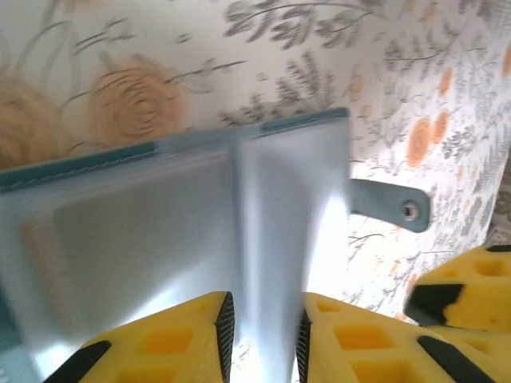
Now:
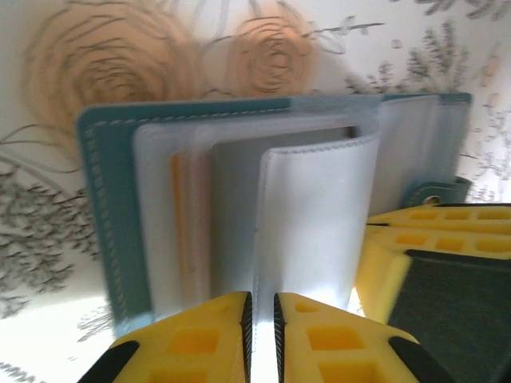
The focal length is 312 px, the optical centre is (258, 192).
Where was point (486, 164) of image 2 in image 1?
[375, 165]
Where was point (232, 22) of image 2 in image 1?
[87, 79]
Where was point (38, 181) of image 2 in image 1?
out of view
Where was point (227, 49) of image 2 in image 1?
[87, 104]
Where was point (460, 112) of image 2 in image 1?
[337, 125]
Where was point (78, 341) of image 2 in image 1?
out of view
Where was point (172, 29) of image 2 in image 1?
[20, 93]
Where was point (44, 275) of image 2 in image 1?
out of view
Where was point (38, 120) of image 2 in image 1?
out of view
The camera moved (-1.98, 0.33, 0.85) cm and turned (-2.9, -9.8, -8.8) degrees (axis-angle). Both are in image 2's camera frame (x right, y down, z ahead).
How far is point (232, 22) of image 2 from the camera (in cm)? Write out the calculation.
Match in image 1: (87, 79)
Lens distortion: small
Without the rotation = (87, 79) rotated by (2.9, 9.8, 8.8) degrees = (167, 50)
Shift in x = 167 - 232 = -65 px
Pixels from centre = 167 - 258 = -91 px
Depth = (focal length * move right - pixels from centre * move ahead) / shift = (312 * (-1.98) - (-91) * 0.85) / (-65) = (-617.76 - (-77.35)) / (-65) = -540.41 / (-65) = 8.3 cm
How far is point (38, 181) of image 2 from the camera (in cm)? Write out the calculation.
Match in image 1: out of view, so can't triangulate
Depth by eye ~ 7.3 cm
